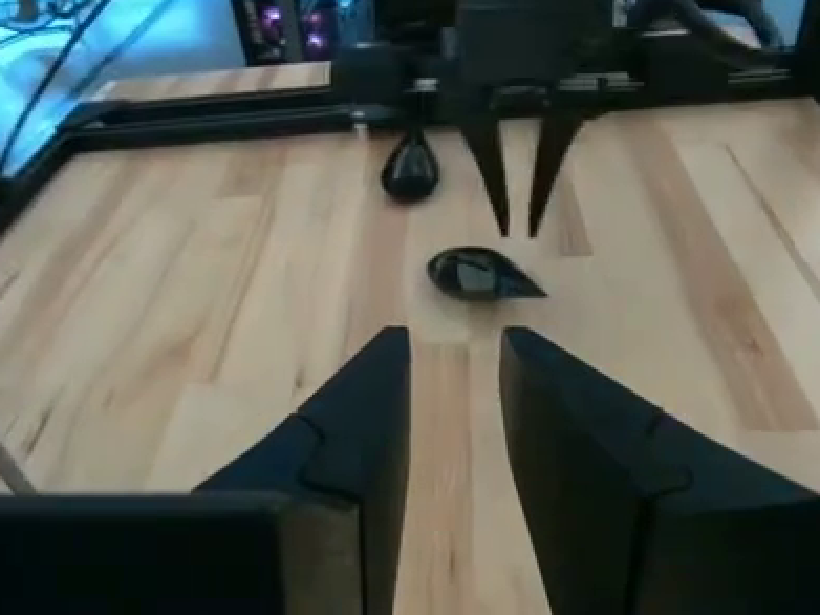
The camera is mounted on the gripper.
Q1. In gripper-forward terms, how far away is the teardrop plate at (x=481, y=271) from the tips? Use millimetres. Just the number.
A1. 323

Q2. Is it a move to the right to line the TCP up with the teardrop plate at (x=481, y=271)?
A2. yes

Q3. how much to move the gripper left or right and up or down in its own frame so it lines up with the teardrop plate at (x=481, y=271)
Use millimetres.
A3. 45 right, 116 down

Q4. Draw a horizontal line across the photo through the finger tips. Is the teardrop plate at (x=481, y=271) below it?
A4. no

